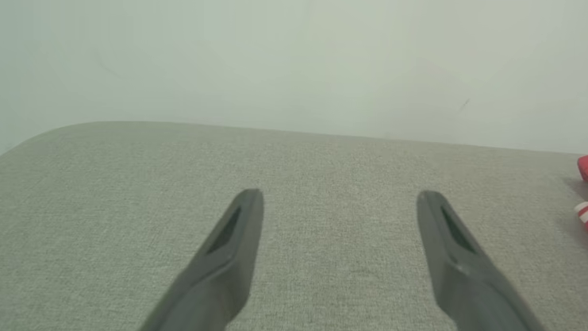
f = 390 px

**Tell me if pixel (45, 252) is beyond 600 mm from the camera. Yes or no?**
no

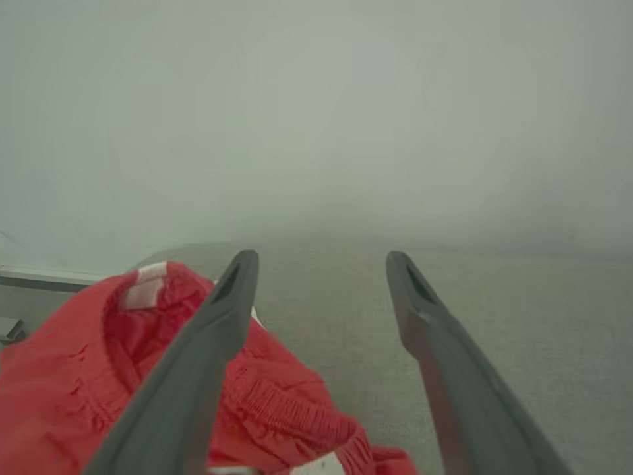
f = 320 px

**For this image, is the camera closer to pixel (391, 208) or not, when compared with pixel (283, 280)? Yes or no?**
no

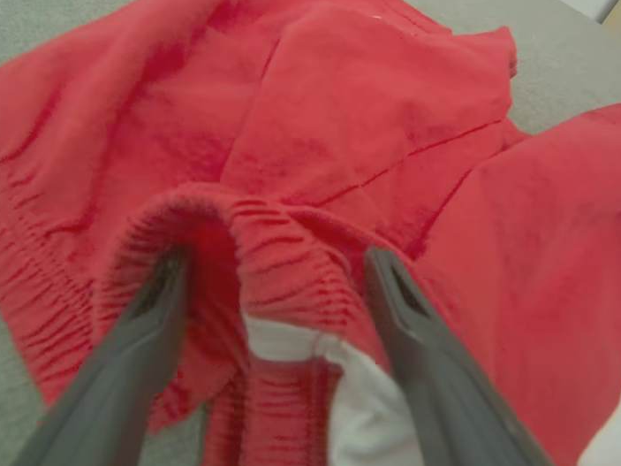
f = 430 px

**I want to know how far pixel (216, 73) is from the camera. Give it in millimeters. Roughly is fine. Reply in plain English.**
Roughly 147 mm from the viewpoint.

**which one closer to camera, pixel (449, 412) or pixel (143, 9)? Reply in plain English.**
Pixel (449, 412) is nearer.

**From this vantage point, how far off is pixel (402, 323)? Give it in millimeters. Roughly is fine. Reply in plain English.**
It's roughly 85 mm from the lens.

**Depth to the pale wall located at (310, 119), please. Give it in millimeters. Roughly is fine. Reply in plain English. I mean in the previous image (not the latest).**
I'd estimate 373 mm.

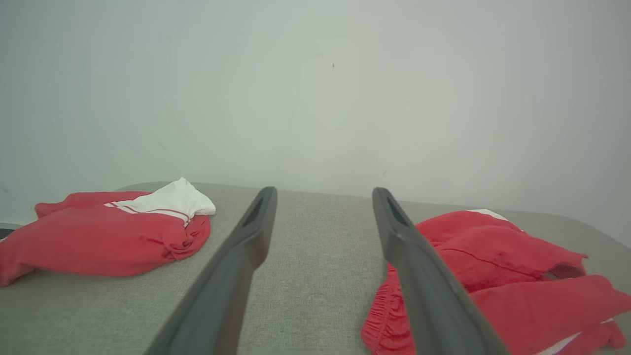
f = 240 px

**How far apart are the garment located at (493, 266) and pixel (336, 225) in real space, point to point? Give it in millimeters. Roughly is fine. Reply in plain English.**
Roughly 199 mm.

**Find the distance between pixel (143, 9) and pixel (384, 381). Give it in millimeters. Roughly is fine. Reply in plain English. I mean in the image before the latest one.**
roughly 140 mm

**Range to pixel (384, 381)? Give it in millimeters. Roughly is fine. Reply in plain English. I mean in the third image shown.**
Roughly 85 mm from the viewpoint.

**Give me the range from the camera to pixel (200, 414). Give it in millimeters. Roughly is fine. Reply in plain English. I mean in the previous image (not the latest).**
Depth: 104 mm.

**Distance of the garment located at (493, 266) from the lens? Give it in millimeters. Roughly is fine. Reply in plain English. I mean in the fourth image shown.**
The camera is 262 mm from the garment located at (493, 266).

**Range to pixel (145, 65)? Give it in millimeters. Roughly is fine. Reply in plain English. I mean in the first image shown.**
About 625 mm.

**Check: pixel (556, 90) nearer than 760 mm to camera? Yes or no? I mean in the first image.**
yes

